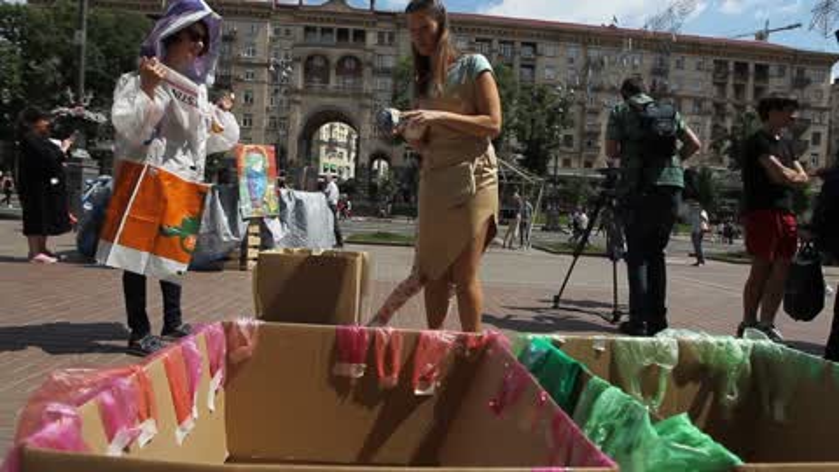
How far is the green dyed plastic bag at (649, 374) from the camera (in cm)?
249.8
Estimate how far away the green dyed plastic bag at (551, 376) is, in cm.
223.2
